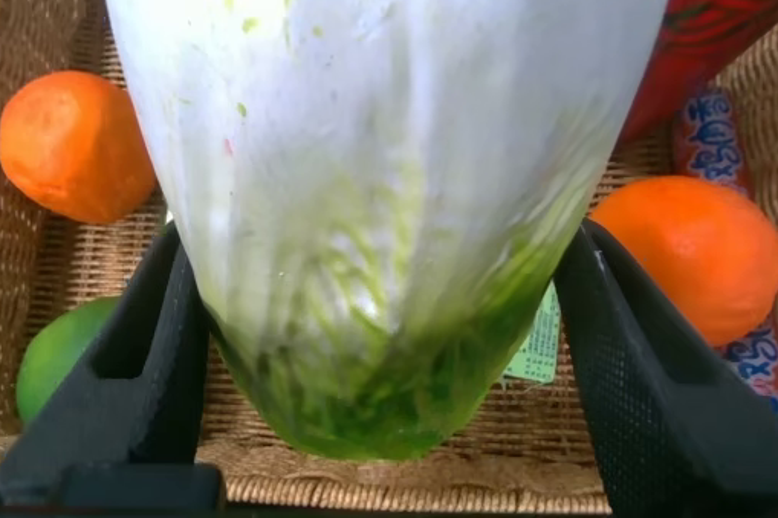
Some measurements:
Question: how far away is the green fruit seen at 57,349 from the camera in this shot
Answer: 211 mm

